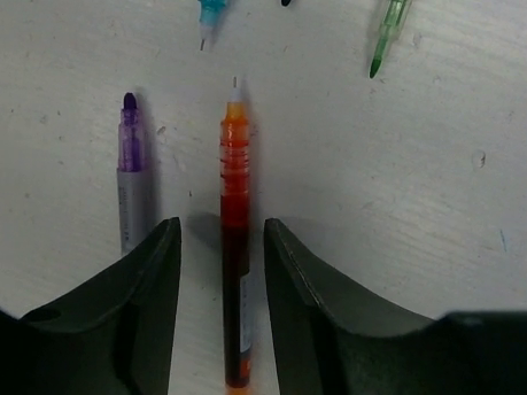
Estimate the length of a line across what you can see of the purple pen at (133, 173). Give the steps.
Physical size ≈ 1.0 cm
Edges: (118, 174), (149, 173)
Size in pixels = sqrt((149 - 118)^2 + (174 - 173)^2) = 31 px
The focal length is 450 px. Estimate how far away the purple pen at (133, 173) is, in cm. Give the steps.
Distance = focal length * physical size / size in pixels = 450 * 1.0 / 31 = 14.5 cm
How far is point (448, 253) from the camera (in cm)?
14.4
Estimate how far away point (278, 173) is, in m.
0.15
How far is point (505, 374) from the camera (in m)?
0.03
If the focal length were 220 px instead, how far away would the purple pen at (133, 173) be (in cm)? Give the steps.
Distance = focal length * physical size / size in pixels = 220 * 1.0 / 31 = 7.1 cm
